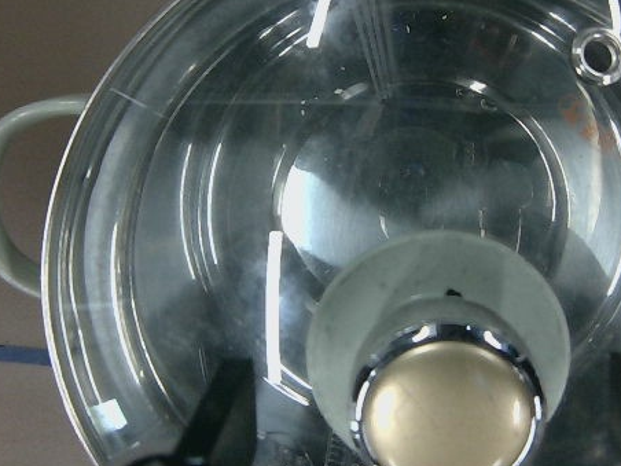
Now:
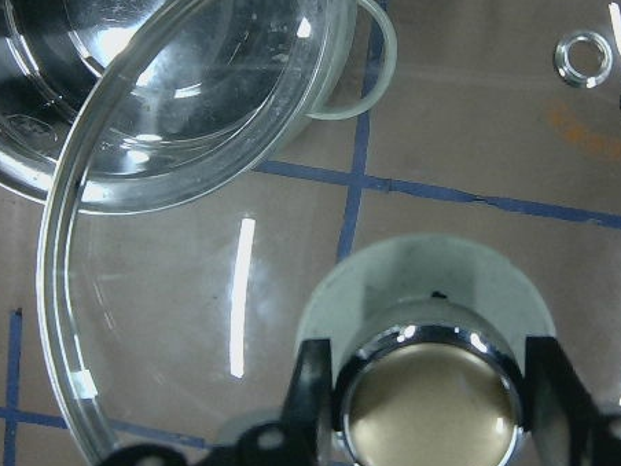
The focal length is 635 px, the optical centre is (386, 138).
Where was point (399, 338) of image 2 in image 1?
moved
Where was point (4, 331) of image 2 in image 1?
out of view
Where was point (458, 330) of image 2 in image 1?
moved
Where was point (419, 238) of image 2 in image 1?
moved
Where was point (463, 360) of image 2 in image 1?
moved
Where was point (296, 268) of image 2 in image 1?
out of view
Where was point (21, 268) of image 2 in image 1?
out of view
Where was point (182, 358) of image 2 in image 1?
out of view
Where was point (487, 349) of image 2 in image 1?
moved
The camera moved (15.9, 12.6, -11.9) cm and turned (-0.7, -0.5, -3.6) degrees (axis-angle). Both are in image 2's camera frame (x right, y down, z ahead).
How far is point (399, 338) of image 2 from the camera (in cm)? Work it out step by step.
Same point in image 1: it moved, so can't triangulate
Depth by eye ≈ 13.8 cm
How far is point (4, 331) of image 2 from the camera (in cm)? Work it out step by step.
Same point in image 1: out of view, so can't triangulate
Depth by eye ≈ 49.8 cm
